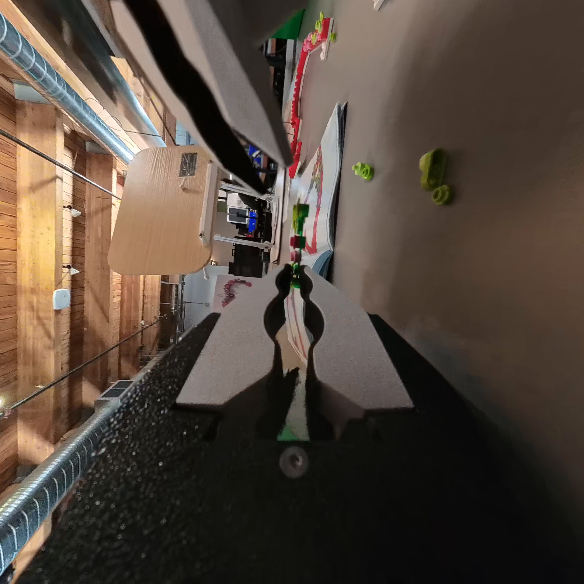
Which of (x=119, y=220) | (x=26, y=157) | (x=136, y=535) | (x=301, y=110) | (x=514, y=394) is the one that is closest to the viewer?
(x=136, y=535)

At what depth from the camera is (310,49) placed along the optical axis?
0.335 metres

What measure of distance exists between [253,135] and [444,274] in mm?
92

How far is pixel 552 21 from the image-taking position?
0.066m

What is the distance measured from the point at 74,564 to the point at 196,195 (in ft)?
2.052

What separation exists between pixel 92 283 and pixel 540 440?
5.271m

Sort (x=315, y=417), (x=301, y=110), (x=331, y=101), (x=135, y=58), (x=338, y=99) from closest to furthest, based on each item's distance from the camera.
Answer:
(x=135, y=58) → (x=315, y=417) → (x=338, y=99) → (x=331, y=101) → (x=301, y=110)

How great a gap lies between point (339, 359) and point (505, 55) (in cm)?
10.9

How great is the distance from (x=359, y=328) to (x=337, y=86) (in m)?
0.257

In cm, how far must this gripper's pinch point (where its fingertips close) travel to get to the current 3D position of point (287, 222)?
32.9

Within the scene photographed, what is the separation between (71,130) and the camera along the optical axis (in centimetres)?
356.3

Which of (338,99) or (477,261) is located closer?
(477,261)

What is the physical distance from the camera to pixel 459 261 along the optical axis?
89 mm

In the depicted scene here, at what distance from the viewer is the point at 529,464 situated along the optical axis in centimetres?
6.4

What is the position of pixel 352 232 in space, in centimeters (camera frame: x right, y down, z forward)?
(4.4, -4.4, 18.2)

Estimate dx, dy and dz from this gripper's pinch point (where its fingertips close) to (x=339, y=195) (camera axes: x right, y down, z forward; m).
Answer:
(0.041, -0.068, 0.059)

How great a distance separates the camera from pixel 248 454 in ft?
0.167

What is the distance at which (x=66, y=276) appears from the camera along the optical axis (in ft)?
11.728

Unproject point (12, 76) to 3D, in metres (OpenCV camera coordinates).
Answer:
(-2.951, -2.277, 2.585)

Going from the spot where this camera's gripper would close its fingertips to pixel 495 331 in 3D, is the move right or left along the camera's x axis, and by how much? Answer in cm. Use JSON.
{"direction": "right", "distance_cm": 6.2}

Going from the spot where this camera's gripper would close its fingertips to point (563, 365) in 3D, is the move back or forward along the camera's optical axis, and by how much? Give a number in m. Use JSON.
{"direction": "back", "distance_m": 0.093}

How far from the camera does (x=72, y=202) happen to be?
367.8 centimetres

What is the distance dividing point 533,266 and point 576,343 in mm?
21

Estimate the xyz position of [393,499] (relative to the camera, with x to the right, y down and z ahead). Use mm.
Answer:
(19, 38, 45)

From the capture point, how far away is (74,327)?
392.0cm

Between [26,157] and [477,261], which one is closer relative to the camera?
[477,261]

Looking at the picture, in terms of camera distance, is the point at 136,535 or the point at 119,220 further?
the point at 119,220
